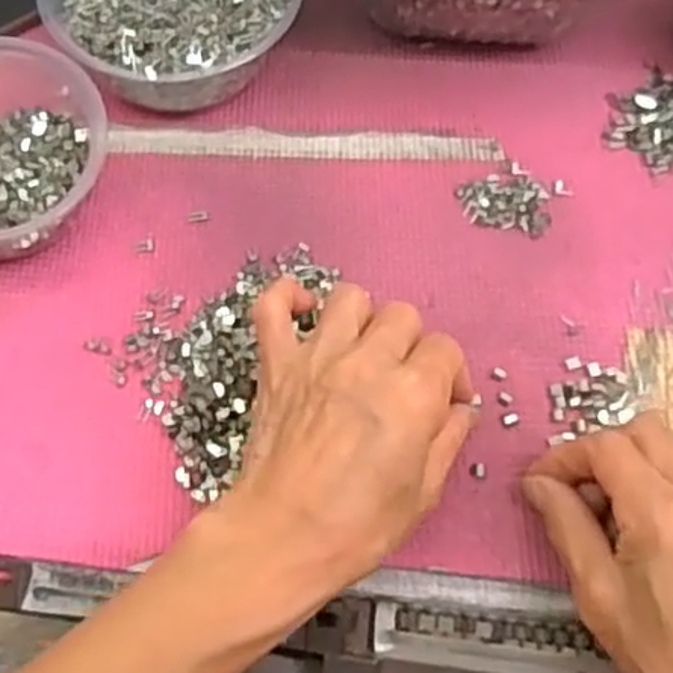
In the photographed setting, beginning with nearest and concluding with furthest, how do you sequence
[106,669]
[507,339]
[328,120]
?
[106,669] < [507,339] < [328,120]

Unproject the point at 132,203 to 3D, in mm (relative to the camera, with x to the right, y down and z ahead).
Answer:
(-106, -69, 458)

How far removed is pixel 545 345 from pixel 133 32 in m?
0.254

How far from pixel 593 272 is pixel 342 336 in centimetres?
15.4

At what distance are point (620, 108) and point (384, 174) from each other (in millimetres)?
135

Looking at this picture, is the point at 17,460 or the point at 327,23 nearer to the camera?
the point at 17,460

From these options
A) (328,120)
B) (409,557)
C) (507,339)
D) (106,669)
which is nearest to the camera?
(106,669)

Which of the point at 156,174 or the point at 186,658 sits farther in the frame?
the point at 156,174

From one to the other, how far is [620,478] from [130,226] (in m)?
0.253

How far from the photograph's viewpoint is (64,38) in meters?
0.434

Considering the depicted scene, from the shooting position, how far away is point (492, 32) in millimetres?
488

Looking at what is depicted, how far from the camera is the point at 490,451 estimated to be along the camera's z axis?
41.7 centimetres

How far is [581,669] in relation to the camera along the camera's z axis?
379 mm

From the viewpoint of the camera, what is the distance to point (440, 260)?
0.454 meters

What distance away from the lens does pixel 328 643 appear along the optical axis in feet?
1.221

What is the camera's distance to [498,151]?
481mm

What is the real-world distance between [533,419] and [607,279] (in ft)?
0.277

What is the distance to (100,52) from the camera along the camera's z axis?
438mm

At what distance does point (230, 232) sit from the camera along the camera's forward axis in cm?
45.5

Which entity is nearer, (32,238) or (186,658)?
(186,658)

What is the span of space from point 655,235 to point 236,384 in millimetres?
222

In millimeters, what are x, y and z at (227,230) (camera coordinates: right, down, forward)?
(-55, -54, 455)

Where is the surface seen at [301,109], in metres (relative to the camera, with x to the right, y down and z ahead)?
(-0.019, -0.124, 0.488)
